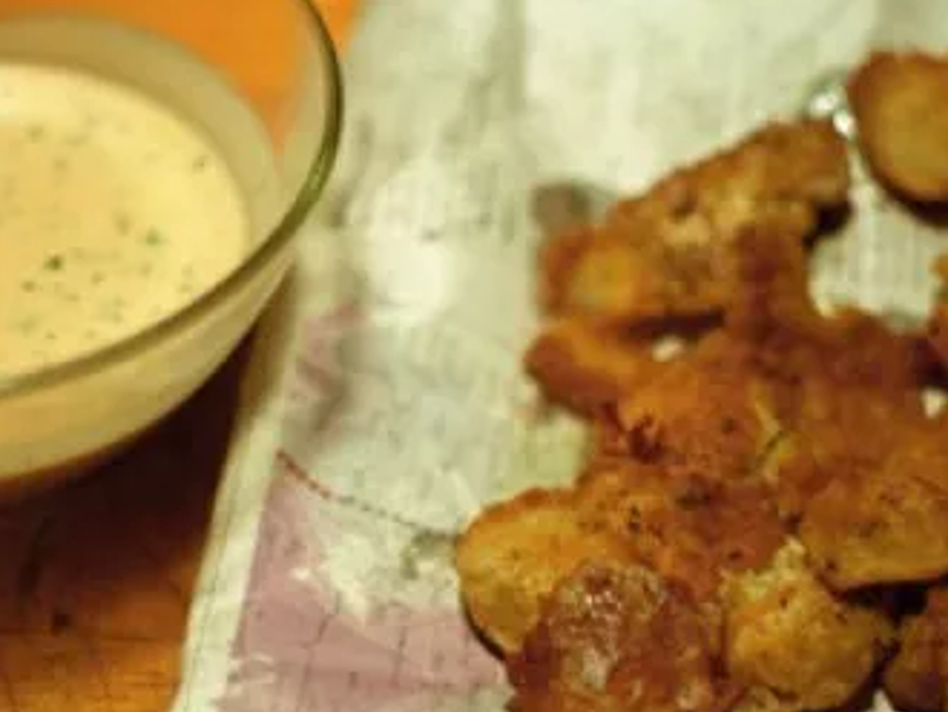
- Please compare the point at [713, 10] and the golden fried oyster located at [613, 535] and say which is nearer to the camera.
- the golden fried oyster located at [613, 535]
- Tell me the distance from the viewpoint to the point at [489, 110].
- around 582 millimeters
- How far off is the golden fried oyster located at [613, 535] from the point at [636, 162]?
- around 103 millimeters
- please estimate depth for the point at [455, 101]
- around 582 millimeters
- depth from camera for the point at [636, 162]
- around 581 millimeters
